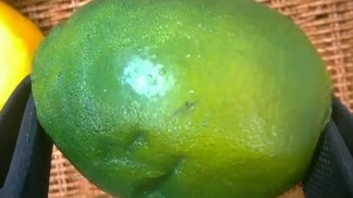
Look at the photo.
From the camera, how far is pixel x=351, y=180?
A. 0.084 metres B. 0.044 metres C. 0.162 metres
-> A. 0.084 metres
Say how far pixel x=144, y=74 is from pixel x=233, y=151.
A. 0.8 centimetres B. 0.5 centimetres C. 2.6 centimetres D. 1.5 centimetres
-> C. 2.6 centimetres
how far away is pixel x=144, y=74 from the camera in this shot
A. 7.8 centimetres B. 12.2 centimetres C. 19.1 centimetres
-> A. 7.8 centimetres
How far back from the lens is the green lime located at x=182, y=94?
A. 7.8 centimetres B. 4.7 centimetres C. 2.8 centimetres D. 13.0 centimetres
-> A. 7.8 centimetres
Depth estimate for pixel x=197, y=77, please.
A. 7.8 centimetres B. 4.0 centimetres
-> A. 7.8 centimetres
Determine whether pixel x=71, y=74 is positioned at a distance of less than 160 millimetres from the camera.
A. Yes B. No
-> A. Yes
